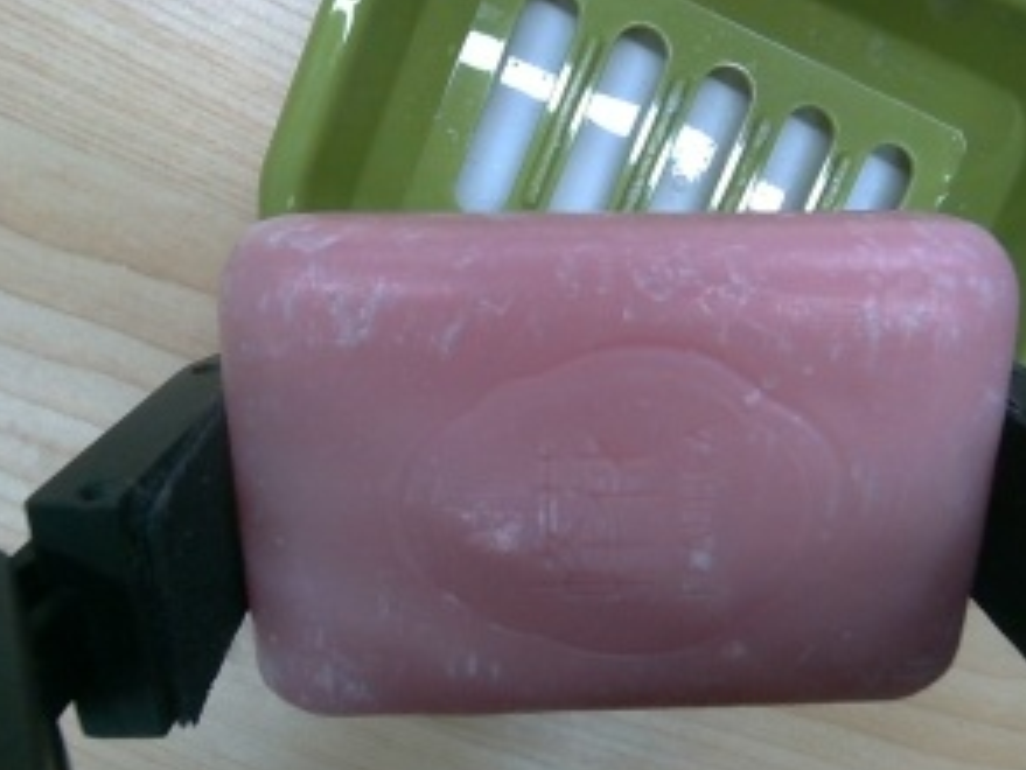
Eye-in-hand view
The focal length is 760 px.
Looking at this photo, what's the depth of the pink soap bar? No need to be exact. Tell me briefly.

From where the picture was taken, the pink soap bar is about 3 in away.

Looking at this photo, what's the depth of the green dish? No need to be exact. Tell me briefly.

From where the picture was taken, the green dish is about 5 in away.

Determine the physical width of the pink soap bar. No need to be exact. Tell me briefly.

A gripper closing on the pink soap bar needs an opening of about 2 in.

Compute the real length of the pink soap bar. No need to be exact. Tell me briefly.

A ruler laid along the pink soap bar would read about 3 in.

